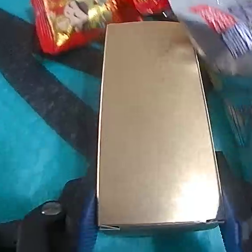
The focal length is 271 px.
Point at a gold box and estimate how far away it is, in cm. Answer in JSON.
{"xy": [157, 123], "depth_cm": 10.3}
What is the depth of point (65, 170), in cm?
12.3
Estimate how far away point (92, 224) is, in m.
0.08
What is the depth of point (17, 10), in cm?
17.0
